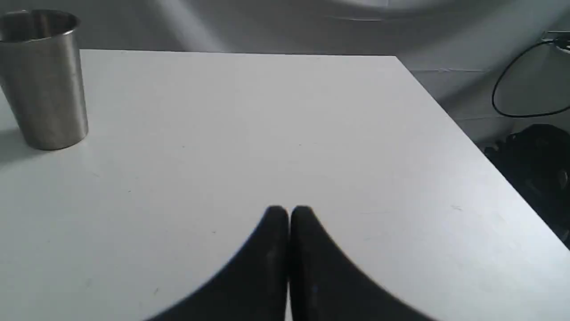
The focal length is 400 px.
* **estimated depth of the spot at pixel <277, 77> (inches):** 24.8
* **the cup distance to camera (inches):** 15.3
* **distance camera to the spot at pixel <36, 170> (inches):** 15.0
